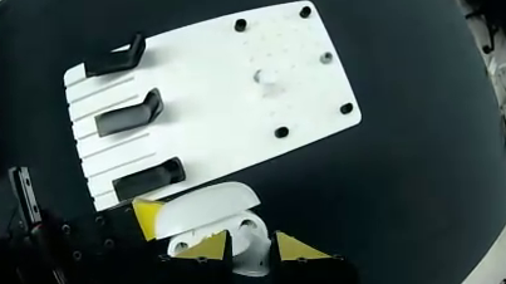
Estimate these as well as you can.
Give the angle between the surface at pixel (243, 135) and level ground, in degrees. Around 1 deg
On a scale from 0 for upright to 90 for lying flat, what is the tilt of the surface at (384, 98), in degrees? Around 90 deg
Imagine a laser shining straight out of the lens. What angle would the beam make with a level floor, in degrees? Around 79 deg
